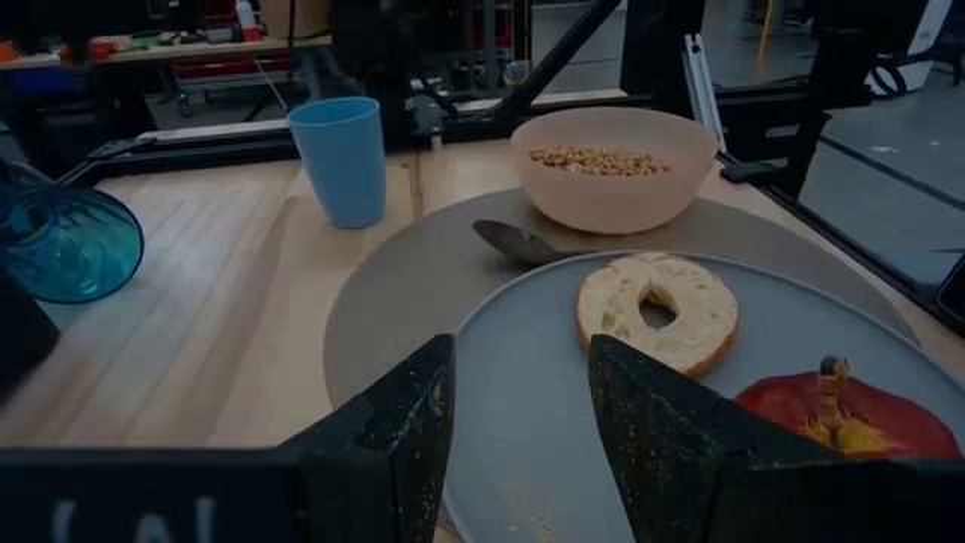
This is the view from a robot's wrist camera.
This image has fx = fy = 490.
Q: if the hand moves 24 centimeters straight ahead, does it still fall short of the light blue cup at pixel [336, 125]
Yes or no?
A: Yes
Q: if the hand moves 10 centimeters straight ahead, does it still fall short of the bagel at pixel [658, 278]
Yes or no?
A: Yes
Q: if the hand moves 4 centimeters straight ahead, does it still fall short of the plate at pixel [531, 487]
Yes or no?
A: Yes
Q: Is the plate at pixel [531, 487] left or right of the gripper, and by how much? In centimeters, please. Tell me briefly.
A: Probably 1.1 centimeters to the right.
Q: Is the light blue cup at pixel [336, 125] left or right of the gripper, and by how much? In centimeters, please. Tell me briefly.
A: Maybe 13.0 centimeters to the left.
Q: The bagel at pixel [658, 278] is on the left or the right of the end effector? Tell me briefly.
A: Right!
